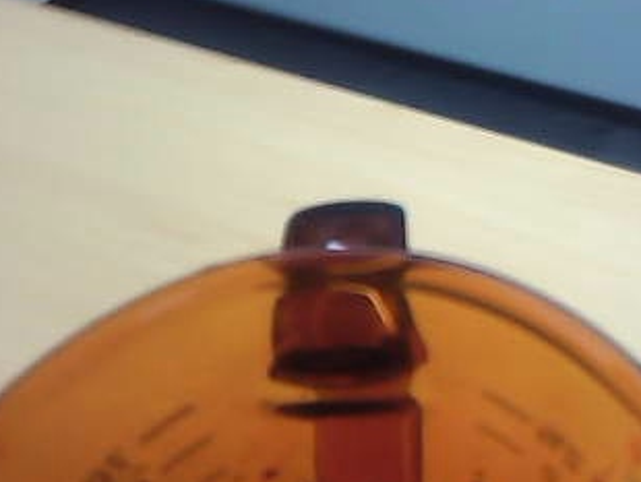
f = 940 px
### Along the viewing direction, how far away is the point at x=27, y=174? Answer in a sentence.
The point at x=27, y=174 appears at a camera distance of 680 mm.

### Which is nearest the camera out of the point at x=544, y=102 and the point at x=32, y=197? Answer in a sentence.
Comparing the point at x=544, y=102 and the point at x=32, y=197, the smaller distance from the camera belongs to the point at x=32, y=197.

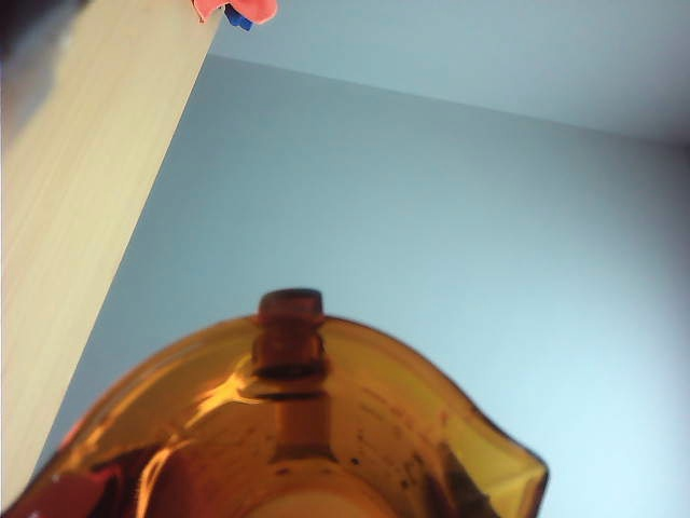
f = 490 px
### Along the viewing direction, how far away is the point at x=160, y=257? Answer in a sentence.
The point at x=160, y=257 appears at a camera distance of 1827 mm.

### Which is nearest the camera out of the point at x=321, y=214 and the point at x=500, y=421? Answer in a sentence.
Comparing the point at x=321, y=214 and the point at x=500, y=421, the smaller distance from the camera belongs to the point at x=500, y=421.

